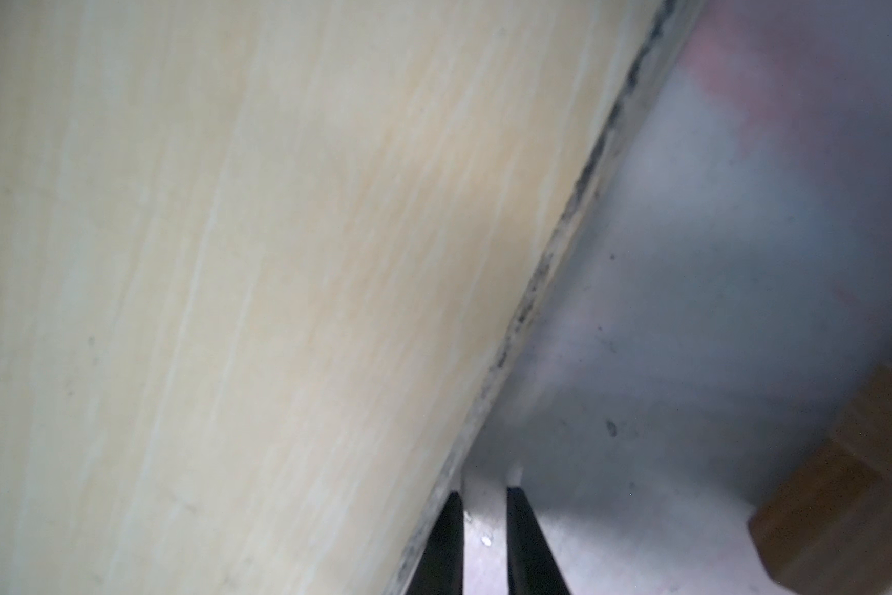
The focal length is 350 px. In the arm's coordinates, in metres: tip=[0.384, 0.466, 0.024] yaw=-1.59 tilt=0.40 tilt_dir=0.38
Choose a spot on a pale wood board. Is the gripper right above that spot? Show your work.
Pale wood board: at (278, 175)
Spot straight below the gripper: (479, 502)
Gap right in the image: about -0.041 m
Gap up in the image: about 0.078 m
Image right, in the arm's axes = (cos(yaw), sin(yaw)) = (cos(-1.59), sin(-1.59)) = (-0.019, -1.000)
Image up, in the arm's axes = (-sin(yaw), cos(yaw)) = (1.000, -0.019)
Move = gap right * image right + gap up * image up = -0.041 * (-0.019, -1.000) + 0.078 * (1.000, -0.019) = (0.079, 0.040) m
Goal = tip + move = (0.384, 0.466) + (0.079, 0.040) = (0.463, 0.506) m
Distance to move = sqrt(0.079^2 + 0.040^2) = 0.089 m
Lined up (within 0.02 m)? 0.089 >= 0.02, so no
